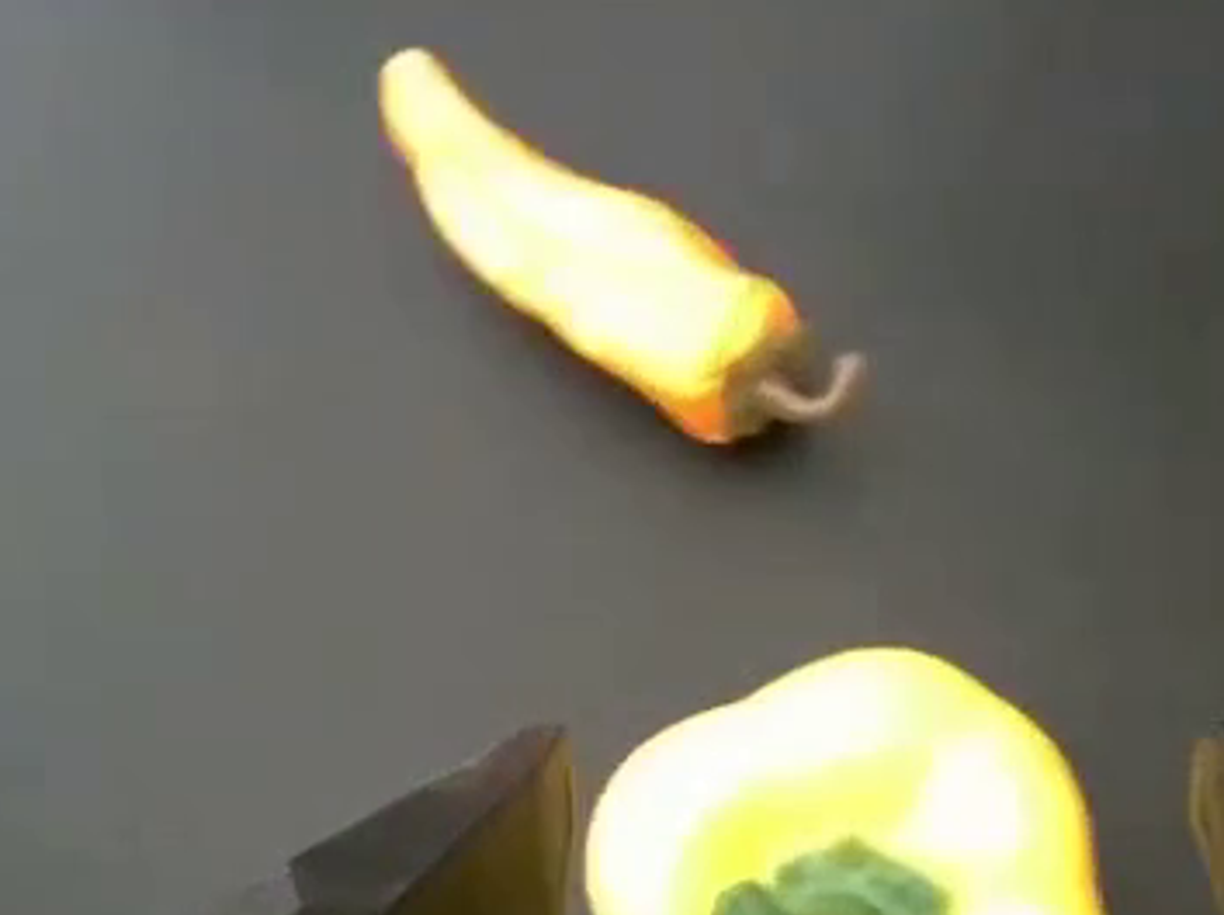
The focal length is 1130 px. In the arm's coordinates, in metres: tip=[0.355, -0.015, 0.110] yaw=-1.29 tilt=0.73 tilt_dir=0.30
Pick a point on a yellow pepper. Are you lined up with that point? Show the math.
Yellow pepper: at (847, 909)
Where the gripper would land if lowered straight down: (860, 857)
Error right in the image ≈ -0.001 m
Error up in the image ≈ -0.007 m
Image right, in the arm's axes = (cos(yaw), sin(yaw)) = (cos(-1.29), sin(-1.29)) = (0.277, -0.961)
Image up, in the arm's axes = (-sin(yaw), cos(yaw)) = (0.961, 0.277)
Move = error right · image right + error up · image up = -0.001 · (0.277, -0.961) + (-0.007) · (0.961, 0.277) = (-0.007, -0.001) m
Target = tip + move = (0.355, -0.015) + (-0.007, -0.001) = (0.348, -0.016) m
Length of the move = √((-0.007)² + (-0.001)²) = 0.007 m
Lined up (within 0.02 m)? 0.007 < 0.02, so yes
